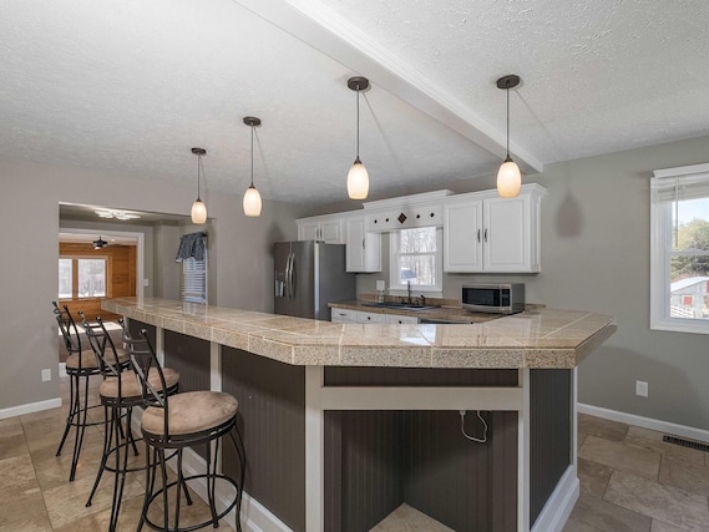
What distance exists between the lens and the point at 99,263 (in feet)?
31.8

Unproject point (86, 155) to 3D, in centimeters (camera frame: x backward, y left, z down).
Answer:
(-325, 241, -100)

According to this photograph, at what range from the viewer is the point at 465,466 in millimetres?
1766

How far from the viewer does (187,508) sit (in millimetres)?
2076

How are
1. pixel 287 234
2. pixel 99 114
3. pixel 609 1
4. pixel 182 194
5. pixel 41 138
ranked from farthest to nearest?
pixel 287 234
pixel 182 194
pixel 41 138
pixel 99 114
pixel 609 1

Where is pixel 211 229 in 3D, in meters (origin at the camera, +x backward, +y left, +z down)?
(-4.90, 1.92, -0.48)

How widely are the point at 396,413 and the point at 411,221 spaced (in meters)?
2.80

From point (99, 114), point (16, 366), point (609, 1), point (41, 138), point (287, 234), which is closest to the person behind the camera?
point (609, 1)

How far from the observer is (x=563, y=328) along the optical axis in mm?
1724

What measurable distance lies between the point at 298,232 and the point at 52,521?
4316mm

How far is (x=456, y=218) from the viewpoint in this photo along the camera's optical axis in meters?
3.99

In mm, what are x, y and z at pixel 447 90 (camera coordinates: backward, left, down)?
(-2172, -537, -1018)

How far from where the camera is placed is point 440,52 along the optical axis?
1808 mm

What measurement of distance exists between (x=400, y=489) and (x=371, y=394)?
0.86m

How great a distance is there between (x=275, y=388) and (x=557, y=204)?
322cm

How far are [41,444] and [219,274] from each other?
2505 millimetres

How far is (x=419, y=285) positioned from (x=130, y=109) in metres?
3.47

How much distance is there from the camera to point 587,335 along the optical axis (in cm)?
152

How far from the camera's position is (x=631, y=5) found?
1.51 m

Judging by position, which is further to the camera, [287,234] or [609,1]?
[287,234]

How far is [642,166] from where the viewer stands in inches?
127

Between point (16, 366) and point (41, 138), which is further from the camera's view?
point (16, 366)

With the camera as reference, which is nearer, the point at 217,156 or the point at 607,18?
the point at 607,18
